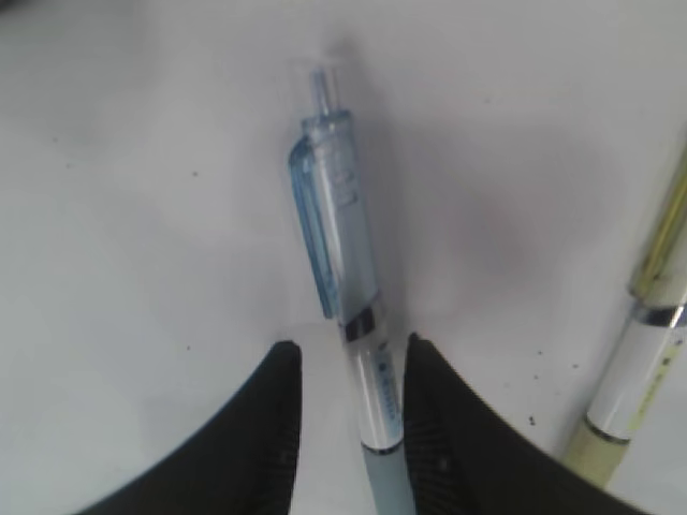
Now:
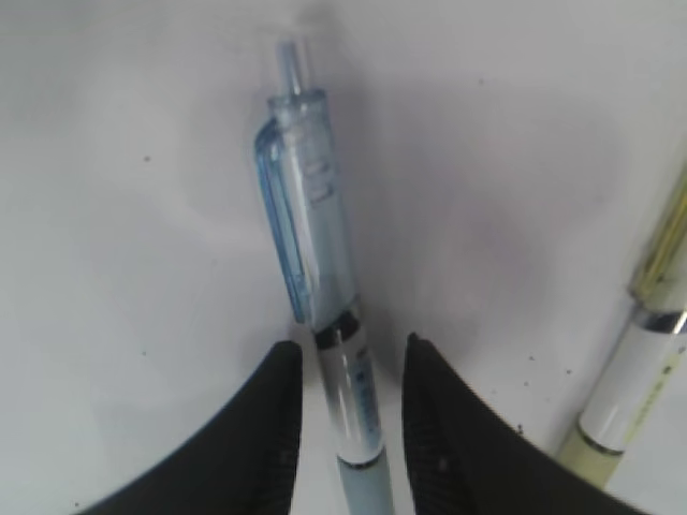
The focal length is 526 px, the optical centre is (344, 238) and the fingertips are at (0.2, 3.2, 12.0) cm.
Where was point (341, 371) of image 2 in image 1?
[365, 361]
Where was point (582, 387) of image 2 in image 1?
[588, 380]
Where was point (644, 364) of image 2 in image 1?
[645, 356]
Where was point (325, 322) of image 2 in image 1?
[349, 317]
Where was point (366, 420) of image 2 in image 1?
[388, 407]
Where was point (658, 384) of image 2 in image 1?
[658, 375]
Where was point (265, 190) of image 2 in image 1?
[298, 199]
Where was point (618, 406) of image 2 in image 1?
[623, 396]
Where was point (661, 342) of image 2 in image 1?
[660, 336]
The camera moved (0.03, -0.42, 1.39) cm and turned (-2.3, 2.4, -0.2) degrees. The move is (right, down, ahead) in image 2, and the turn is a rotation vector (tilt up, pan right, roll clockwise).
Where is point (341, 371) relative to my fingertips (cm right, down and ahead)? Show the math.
Same point in image 1: (365, 361)
Lens distortion: small
Corrected for the turn = (365, 361) rotated by (2.3, -2.4, 0.2) degrees = (342, 339)
Parallax in y = 339 - 371 = -32 px
Pixels from centre = 339 - 238 = 101 px
Depth = (focal length * move down - pixels from centre * move ahead) / parallax = (526 * (-0.42) - 101 * 1.39) / (-32) = (-220.92 - 140.39) / (-32) = -361.31 / (-32) = 11.3 cm
Right of the camera = (x - centre x) * depth / focal length = (341 - 344) * 11.3 / 526 = -0.1 cm
Down from the camera = (y - centre y) * depth / focal length = (371 - 238) * 11.3 / 526 = 2.9 cm
From the fingertips = (right, down, depth) - fingertips = (-0.1, 2.9, 11.3) - (0.2, 3.2, 12.0) = (-0.3, -0.3, -0.7) cm
Is that point where the fingertips would close? yes
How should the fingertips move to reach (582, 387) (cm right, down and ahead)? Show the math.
Same point in image 1: (588, 380)
Lens distortion: small
Corrected for the turn = (588, 380) rotated by (2.3, -2.4, 0.2) degrees = (559, 356)
Parallax in y = 356 - 387 = -31 px
Pixels from centre = 356 - 238 = 118 px
Depth = (focal length * move down - pixels from centre * move ahead) / parallax = (526 * (-0.42) - 118 * 1.39) / (-31) = (-220.92 - 164.02) / (-31) = -384.94 / (-31) = 12.4 cm
Right of the camera = (x - centre x) * depth / focal length = (582 - 344) * 12.4 / 526 = 5.6 cm
Down from the camera = (y - centre y) * depth / focal length = (387 - 238) * 12.4 / 526 = 3.5 cm
From the fingertips = (right, down, depth) - fingertips = (5.6, 3.5, 12.4) - (0.2, 3.2, 12.0) = (5.4, 0.3, 0.4) cm
Is that point where the fingertips would close? no
